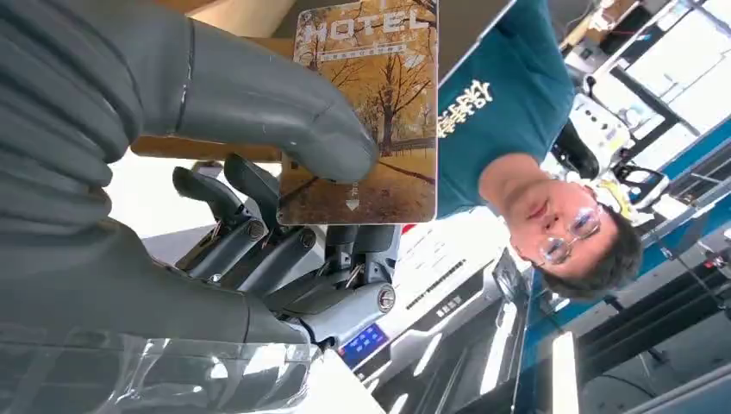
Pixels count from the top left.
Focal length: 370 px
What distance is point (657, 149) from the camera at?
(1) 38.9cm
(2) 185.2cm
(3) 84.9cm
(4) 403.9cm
(4)

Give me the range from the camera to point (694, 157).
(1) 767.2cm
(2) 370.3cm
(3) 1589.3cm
(2)

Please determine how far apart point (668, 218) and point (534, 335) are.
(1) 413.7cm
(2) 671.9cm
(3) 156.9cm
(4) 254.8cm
(3)

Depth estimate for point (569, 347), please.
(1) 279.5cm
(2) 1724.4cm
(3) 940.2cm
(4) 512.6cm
(1)

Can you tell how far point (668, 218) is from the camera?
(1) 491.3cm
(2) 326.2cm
(2)

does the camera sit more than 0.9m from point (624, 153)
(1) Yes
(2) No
(1)

